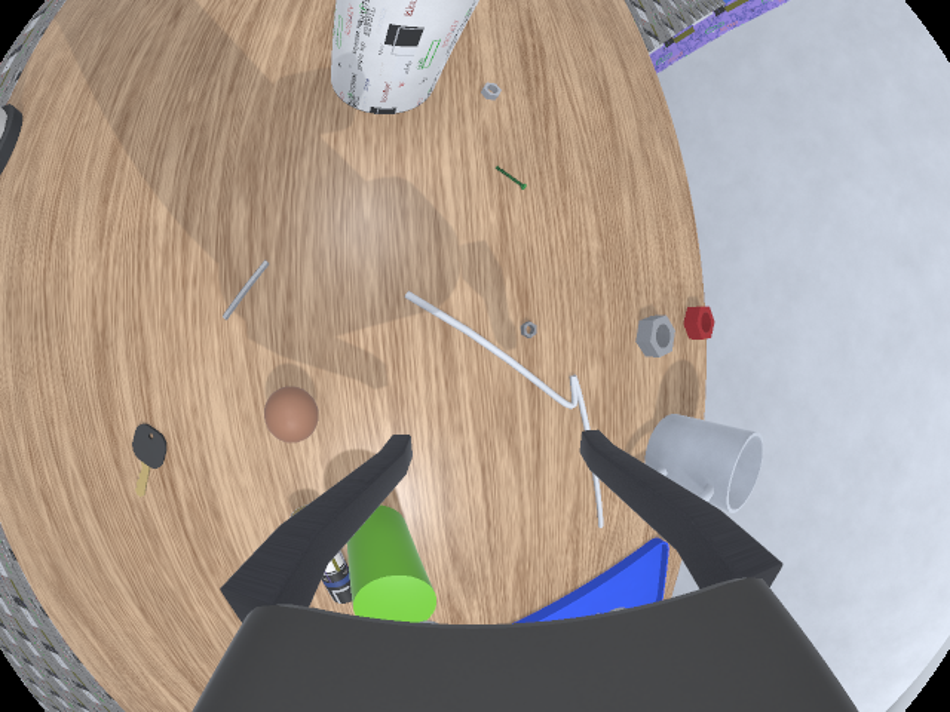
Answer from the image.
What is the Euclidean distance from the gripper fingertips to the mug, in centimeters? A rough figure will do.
19cm from the fingertips.
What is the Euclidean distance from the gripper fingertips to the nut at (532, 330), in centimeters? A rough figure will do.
10cm from the fingertips.
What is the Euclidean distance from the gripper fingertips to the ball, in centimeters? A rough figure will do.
10cm from the fingertips.
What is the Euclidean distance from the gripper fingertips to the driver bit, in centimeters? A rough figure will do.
16cm from the fingertips.
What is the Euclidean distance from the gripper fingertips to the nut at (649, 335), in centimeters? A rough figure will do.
18cm from the fingertips.
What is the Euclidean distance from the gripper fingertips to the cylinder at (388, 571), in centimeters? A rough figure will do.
8cm from the fingertips.
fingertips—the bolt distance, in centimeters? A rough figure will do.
18cm from the fingertips.
